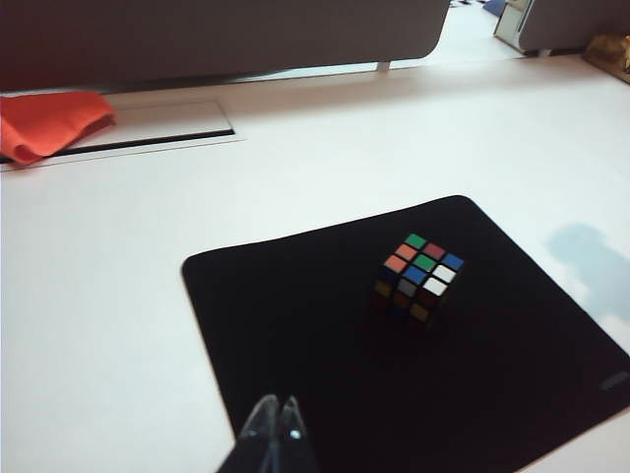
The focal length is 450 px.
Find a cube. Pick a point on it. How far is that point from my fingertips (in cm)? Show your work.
Where the fingertips would meet: pixel (279, 417), depth ≈ 9.5 cm
Cube: pixel (416, 276), depth ≈ 38.9 cm
Ahead = object depth − fingertip depth = 38.9 − 9.5 = 29.4 cm
Right of the fingertips ≈ 9.1 cm
Down from the fingertips ≈ -0.4 cm
Distance = √(ahead² + right² + down²) = √(29.4² + 9.1² + (-0.4)²) = 30.8 cm
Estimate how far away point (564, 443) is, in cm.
35.8
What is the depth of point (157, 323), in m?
0.393
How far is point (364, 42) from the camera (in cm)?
74.7
